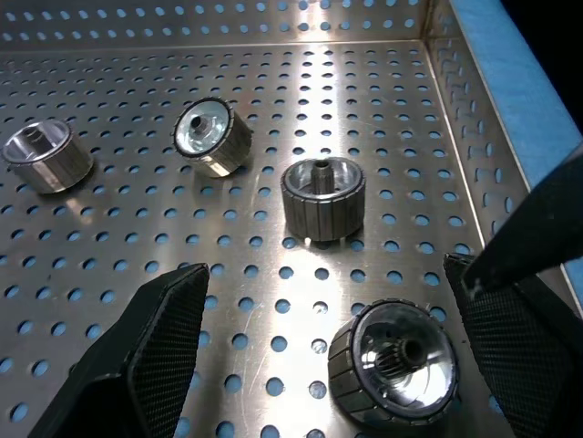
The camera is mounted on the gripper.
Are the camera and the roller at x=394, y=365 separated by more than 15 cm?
nope
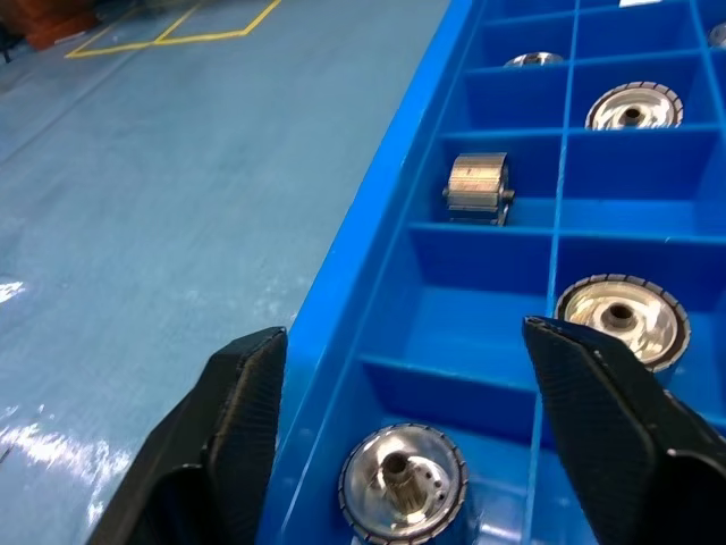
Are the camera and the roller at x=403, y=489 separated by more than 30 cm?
nope
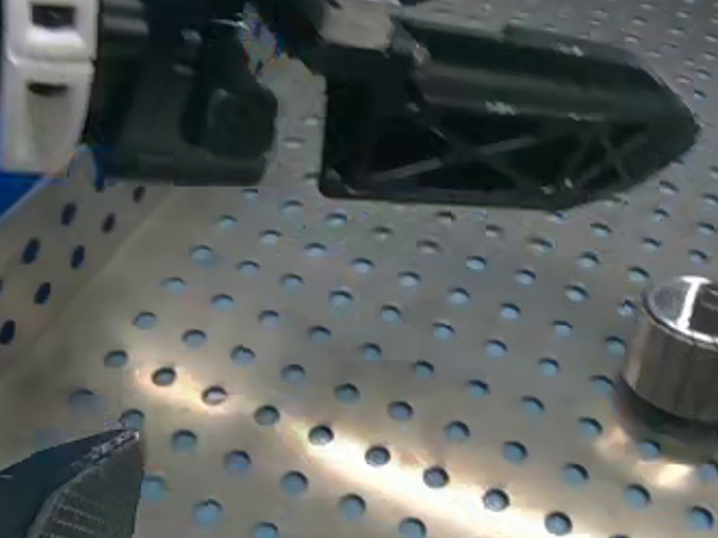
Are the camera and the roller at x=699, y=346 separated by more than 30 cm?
nope
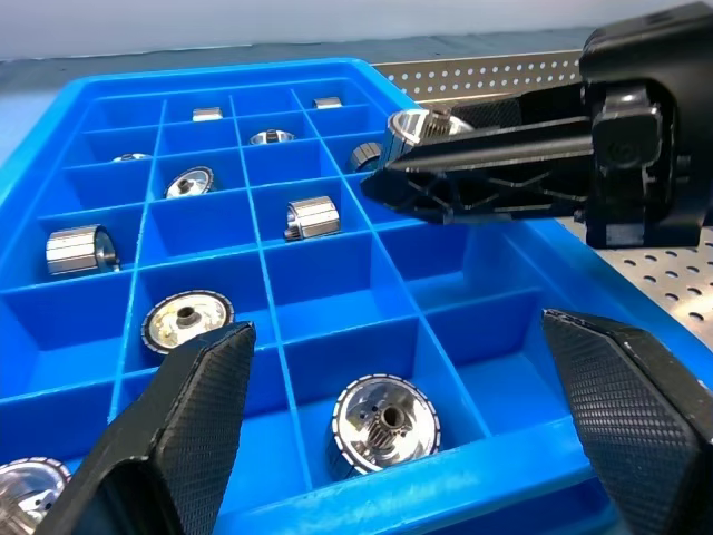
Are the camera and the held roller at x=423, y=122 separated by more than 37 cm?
nope
